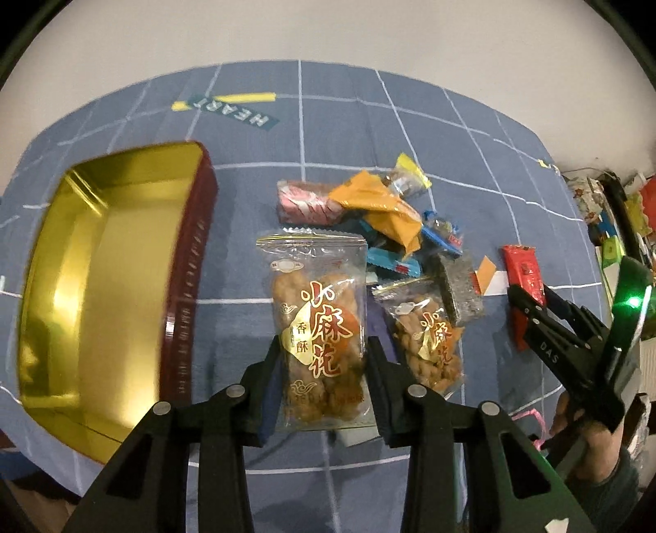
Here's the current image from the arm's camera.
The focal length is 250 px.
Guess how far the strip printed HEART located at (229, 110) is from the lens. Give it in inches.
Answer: About 9.0 in
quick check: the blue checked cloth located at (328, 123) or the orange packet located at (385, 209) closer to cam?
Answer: The orange packet
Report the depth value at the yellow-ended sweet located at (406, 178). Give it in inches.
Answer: About 8.0 in
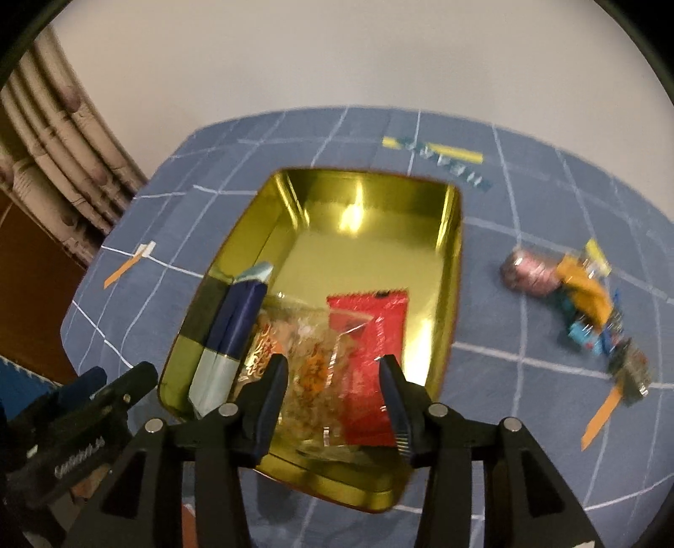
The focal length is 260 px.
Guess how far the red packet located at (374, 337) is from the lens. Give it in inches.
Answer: About 6.8 in
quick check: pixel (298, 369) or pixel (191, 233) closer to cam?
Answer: Pixel (298, 369)
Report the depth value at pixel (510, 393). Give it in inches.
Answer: About 5.7 in
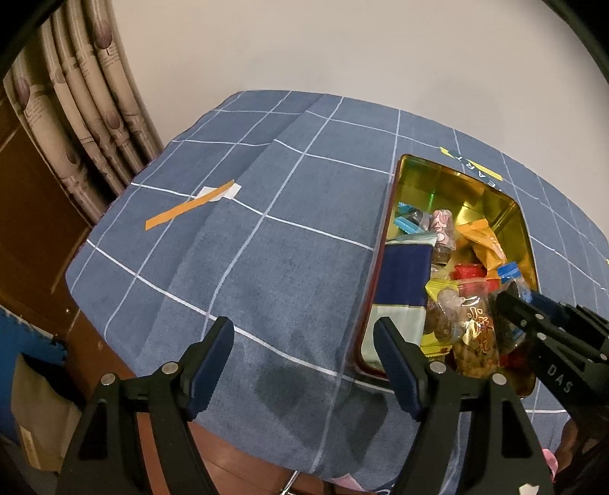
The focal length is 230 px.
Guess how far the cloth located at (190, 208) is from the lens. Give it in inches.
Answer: About 10.6 in
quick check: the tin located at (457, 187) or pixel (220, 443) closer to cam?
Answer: Pixel (220, 443)
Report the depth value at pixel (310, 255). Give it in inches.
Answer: About 8.9 in
